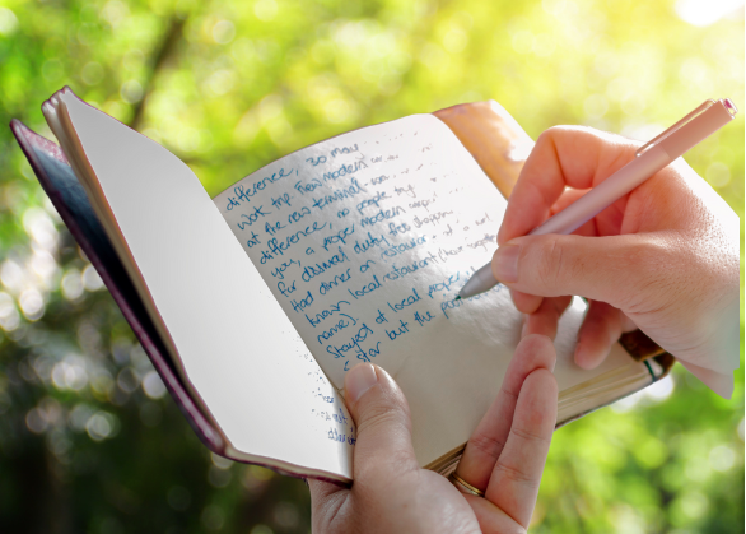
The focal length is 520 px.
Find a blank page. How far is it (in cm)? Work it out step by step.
Position in the image: (215, 307)
Opposite edges: (70, 93), (334, 476)
Apparent size = √((334 − 70)² + (476 − 93)²) = 465 px
Real size ≈ 14.2 cm
Distance = focal length × real size / apparent size = 520 × 14.2 / 465 = 15.9 cm
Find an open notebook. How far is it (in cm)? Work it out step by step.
Position in the image: (307, 283)
Opposite edges: (32, 166), (653, 380)
Apparent size = √((653 − 32)² + (380 − 166)²) = 657 px
Real size ≈ 24.9 cm
Distance = focal length × real size / apparent size = 520 × 24.9 / 657 = 19.7 cm
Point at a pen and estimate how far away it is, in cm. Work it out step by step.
Position in the image: (624, 180)
Opposite edges: (456, 297), (731, 103)
Apparent size = √((731 − 456)² + (297 − 103)²) = 337 px
Real size ≈ 12.7 cm
Distance = focal length × real size / apparent size = 520 × 12.7 / 337 = 19.6 cm
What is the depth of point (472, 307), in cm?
21.8
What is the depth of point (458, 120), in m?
0.27
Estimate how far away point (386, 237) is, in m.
0.22
